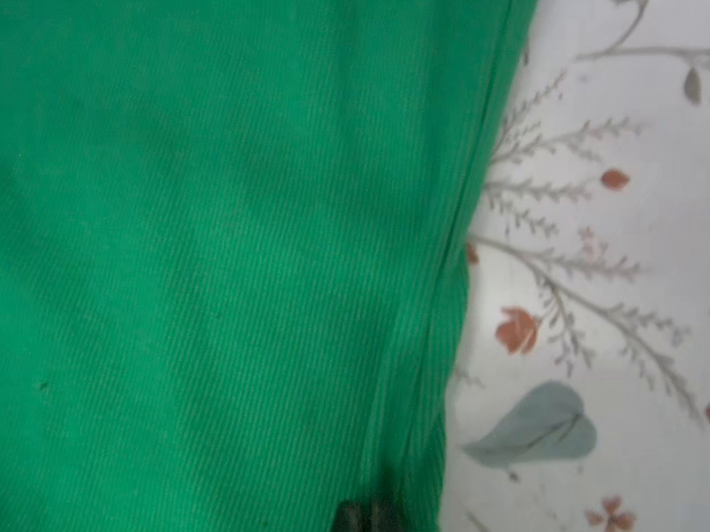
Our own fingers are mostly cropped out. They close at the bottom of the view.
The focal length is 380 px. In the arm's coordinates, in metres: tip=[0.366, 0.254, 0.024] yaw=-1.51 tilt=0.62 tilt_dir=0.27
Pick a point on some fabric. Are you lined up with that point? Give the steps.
Fabric: at (156, 187)
Spot straight below the gripper: (367, 513)
Offset right in the image ≈ -0.060 m
Offset up in the image ≈ 0.086 m
Image right, in the arm's axes = (cos(yaw), sin(yaw)) = (cos(-1.51), sin(-1.51)) = (0.061, -0.998)
Image up, in the arm's axes = (-sin(yaw), cos(yaw)) = (0.998, 0.061)
Move = offset right × image right + offset up × image up = -0.060 × (0.061, -0.998) + 0.086 × (0.998, 0.061) = (0.082, 0.065) m
Goal = tip + move = (0.366, 0.254) + (0.082, 0.065) = (0.448, 0.319) m
Length of the move = √(0.082² + 0.065²) = 0.105 m
Lined up (within 0.02 m)? 0.105 ≥ 0.02, so no
